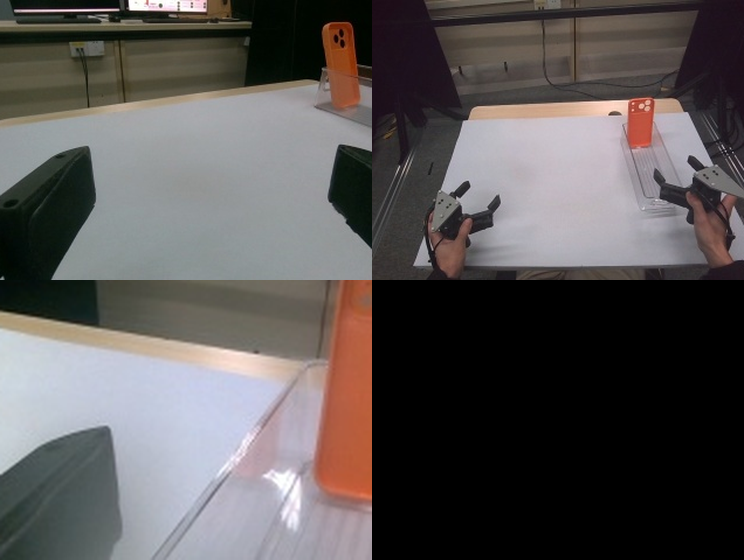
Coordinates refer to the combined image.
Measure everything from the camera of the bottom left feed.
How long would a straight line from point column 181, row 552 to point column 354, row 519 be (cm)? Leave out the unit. 9.8
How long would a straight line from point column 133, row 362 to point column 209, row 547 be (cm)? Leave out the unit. 27.1
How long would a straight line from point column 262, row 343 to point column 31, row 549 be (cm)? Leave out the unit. 162.2
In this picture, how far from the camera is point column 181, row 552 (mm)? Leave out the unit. 271
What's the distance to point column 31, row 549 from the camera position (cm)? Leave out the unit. 7.3
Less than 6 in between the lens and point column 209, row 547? No
